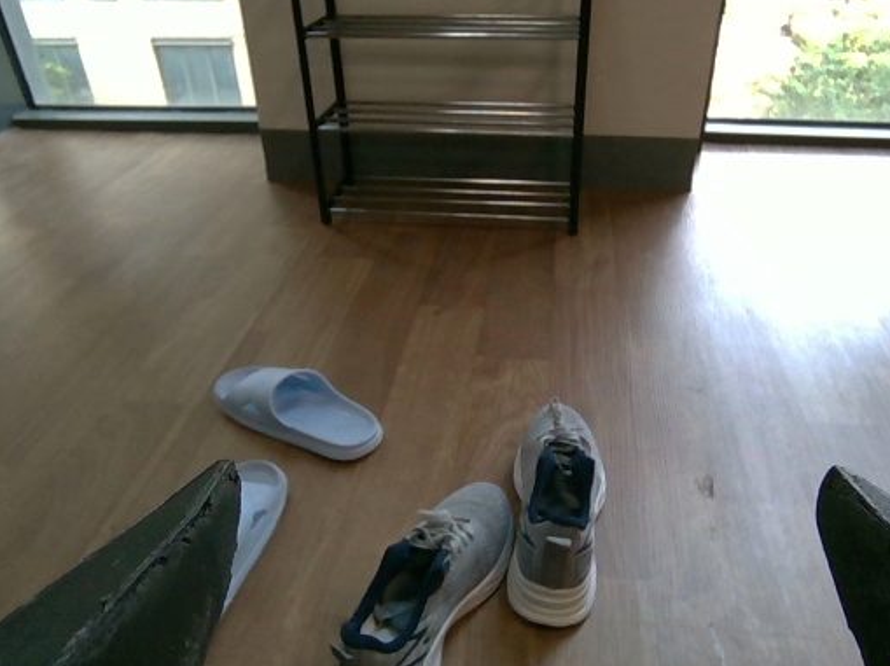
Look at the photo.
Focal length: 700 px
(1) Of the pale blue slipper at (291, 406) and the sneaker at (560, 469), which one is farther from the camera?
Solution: the pale blue slipper
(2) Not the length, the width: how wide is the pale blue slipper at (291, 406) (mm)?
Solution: approx. 93 millimetres
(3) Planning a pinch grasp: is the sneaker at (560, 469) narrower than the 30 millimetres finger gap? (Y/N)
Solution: N
